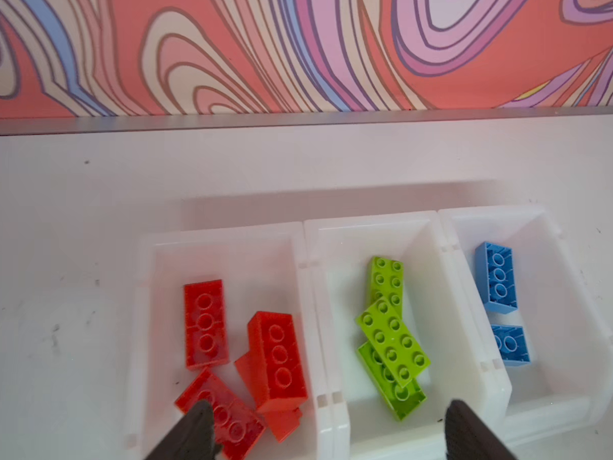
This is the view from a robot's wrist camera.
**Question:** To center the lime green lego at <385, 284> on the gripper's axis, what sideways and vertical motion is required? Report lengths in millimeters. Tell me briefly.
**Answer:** It's 56 millimeters right and 102 millimeters down.

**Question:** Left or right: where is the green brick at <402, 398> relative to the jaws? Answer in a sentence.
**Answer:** With the gripper as reference, the green brick at <402, 398> sits to the right.

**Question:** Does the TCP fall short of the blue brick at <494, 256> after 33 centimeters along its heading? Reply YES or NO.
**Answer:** NO

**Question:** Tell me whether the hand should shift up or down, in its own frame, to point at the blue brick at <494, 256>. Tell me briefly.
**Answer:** Move the gripper down.

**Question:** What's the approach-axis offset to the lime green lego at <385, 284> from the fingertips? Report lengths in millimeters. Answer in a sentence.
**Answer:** Measured along the approach axis, the fingertips are short of the lime green lego at <385, 284> by 206 millimeters.

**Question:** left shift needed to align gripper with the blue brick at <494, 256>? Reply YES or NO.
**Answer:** NO

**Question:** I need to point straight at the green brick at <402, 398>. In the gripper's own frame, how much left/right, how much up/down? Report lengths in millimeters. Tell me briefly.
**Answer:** Move the gripper 65 millimeters right and 163 millimeters down.

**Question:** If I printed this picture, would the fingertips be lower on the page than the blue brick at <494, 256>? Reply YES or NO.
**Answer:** YES.

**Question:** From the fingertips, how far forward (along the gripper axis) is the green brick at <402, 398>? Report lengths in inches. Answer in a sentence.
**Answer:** The remaining forward travel before the fingers are even with the green brick at <402, 398> is 5.4 inches.

